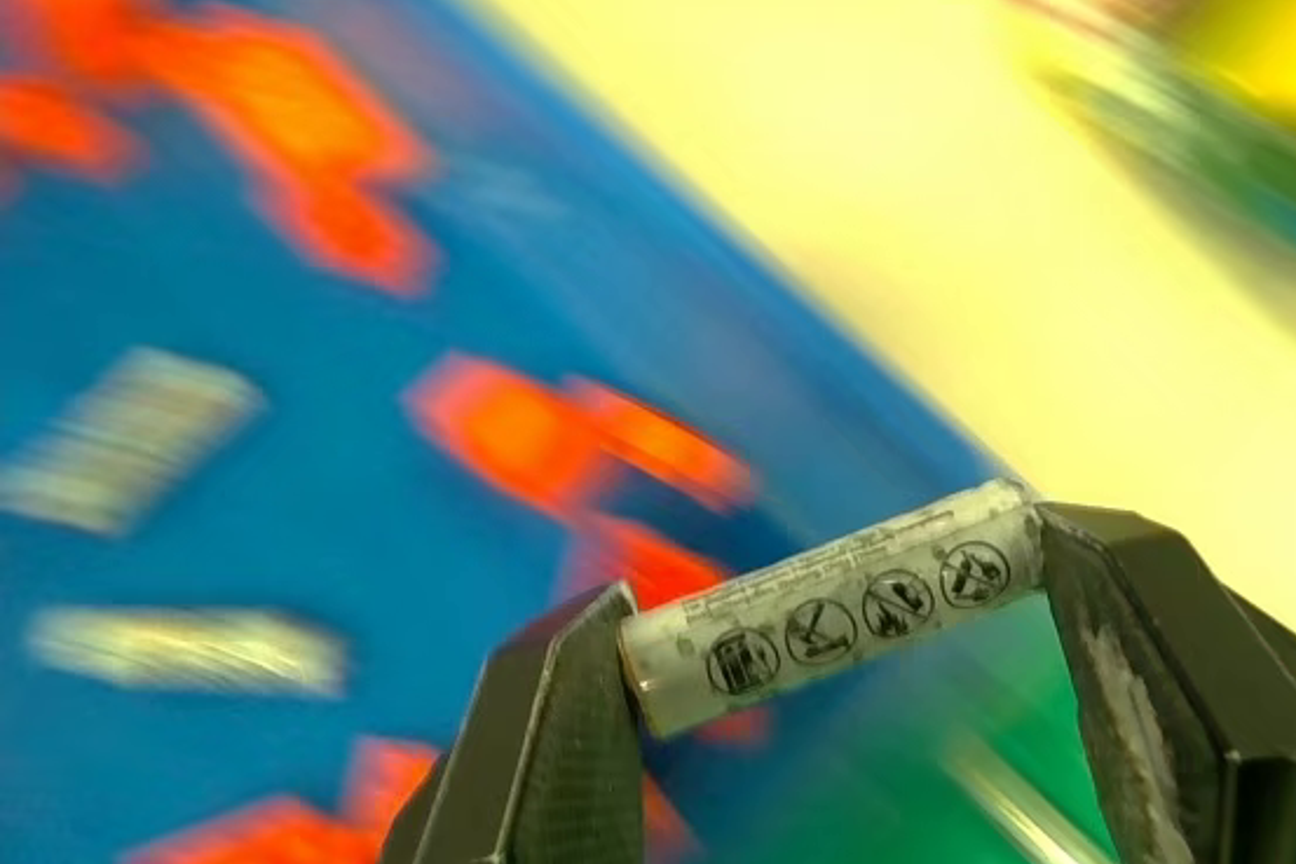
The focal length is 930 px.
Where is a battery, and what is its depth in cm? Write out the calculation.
Location: (788, 624)
Edges: (632, 684), (1037, 530)
Size in the image = √((1037 - 632)² + (684 - 530)²) = 433 px
True size ≈ 4.8 cm
Distance = focal length · true size / size in the image = 930 · 4.8 / 433 = 10.3 cm
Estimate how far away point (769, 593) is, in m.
0.10
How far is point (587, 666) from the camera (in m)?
0.09
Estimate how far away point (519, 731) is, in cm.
7.2
